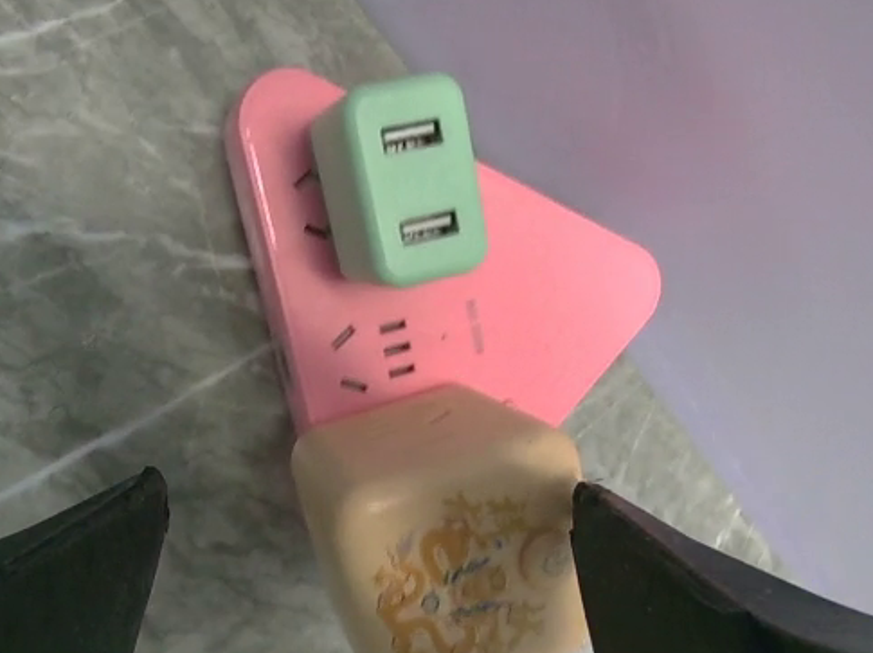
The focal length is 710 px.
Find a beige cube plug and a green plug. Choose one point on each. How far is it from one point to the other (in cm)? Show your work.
Beige cube plug: at (436, 491), depth ≈ 14.4 cm
Green plug: at (391, 144), depth ≈ 13.6 cm
Offset across the image ≈ 6.9 cm
Depth offset = 14.4 - 13.6 = 0.8 cm
Straight-line distance = √(offset across the image² + depth offset²) = √(6.9² + 0.8²) = 6.9 cm
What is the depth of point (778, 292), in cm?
26.7
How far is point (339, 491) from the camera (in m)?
0.144
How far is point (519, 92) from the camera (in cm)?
22.5
